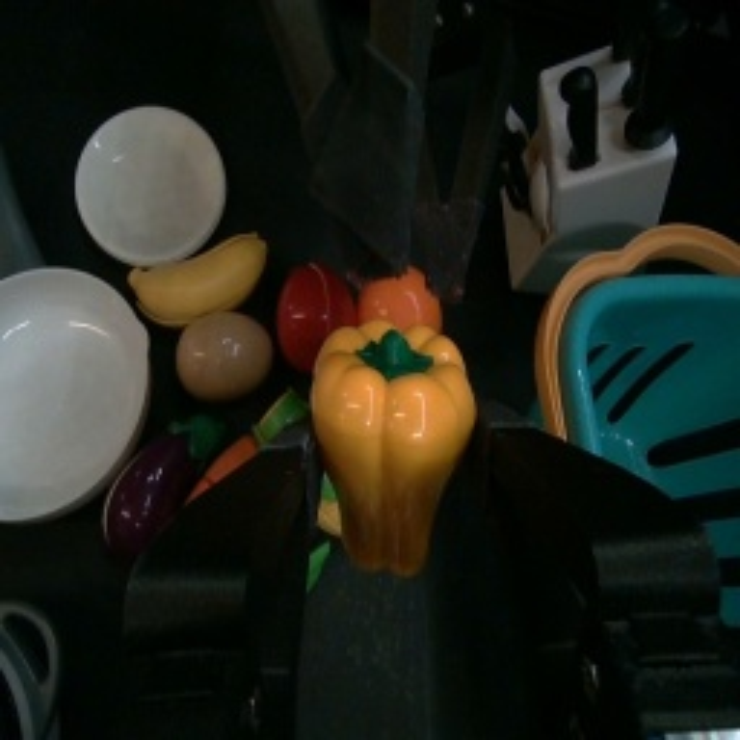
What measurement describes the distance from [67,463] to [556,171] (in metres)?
0.340

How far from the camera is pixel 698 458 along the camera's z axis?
1.039 feet

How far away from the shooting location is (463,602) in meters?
0.311

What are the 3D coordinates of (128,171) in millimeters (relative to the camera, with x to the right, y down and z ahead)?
(-191, -115, 352)

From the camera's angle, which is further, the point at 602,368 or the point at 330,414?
the point at 602,368

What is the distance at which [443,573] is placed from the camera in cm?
31.4

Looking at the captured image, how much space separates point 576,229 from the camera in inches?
12.41

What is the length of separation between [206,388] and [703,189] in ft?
1.591

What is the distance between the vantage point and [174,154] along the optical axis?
364 millimetres

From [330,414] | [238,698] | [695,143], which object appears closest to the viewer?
[238,698]

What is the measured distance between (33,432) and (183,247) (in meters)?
0.135

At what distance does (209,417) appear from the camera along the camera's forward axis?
299 mm

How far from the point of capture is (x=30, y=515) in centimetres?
26.1

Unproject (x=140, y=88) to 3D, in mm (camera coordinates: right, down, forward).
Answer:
(-197, -178, 382)

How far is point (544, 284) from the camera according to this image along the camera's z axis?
37.0 centimetres

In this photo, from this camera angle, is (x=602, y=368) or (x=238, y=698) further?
(x=602, y=368)

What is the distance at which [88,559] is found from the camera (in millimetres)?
275

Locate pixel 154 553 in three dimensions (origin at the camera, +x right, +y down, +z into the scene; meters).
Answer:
(-0.036, 0.023, 0.075)

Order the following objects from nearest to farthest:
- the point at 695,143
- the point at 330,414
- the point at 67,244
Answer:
the point at 330,414 → the point at 67,244 → the point at 695,143

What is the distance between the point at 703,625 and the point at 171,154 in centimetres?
39.6

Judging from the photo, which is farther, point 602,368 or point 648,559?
point 602,368

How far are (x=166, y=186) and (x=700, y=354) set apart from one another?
392 mm
